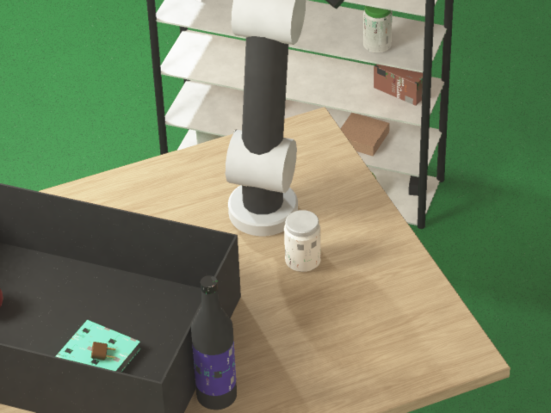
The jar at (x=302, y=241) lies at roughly 359 cm from the camera.
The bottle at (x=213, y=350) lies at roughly 329 cm from the camera.
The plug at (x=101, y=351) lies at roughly 346 cm from the camera.
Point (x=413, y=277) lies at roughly 364 cm from the camera.
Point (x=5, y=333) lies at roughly 355 cm from the camera.
